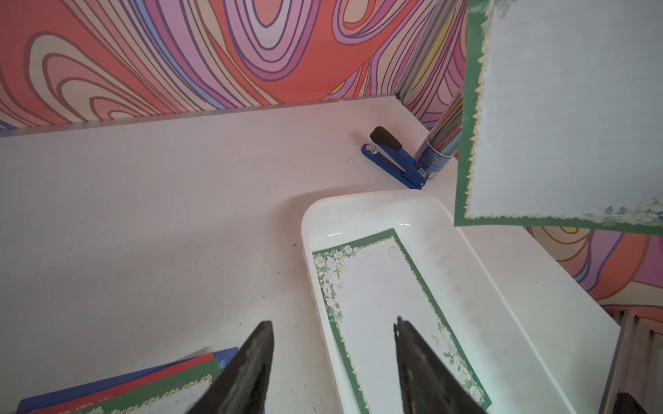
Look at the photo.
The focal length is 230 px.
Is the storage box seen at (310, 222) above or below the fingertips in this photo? above
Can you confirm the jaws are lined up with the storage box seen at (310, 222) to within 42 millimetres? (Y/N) N
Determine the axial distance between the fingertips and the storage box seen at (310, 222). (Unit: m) 0.197 metres
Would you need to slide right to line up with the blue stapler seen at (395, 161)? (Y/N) Y
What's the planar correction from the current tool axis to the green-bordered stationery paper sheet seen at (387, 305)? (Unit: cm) right: 7.7 centimetres, then down: 18.0 centimetres
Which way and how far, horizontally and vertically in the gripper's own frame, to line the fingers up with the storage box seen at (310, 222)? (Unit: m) left: 0.028 metres, then down: 0.069 metres
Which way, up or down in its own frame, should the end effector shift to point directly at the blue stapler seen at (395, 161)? down
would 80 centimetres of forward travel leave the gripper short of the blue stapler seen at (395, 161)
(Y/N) N
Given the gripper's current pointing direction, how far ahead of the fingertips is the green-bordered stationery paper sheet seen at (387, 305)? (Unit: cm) 16.9 centimetres
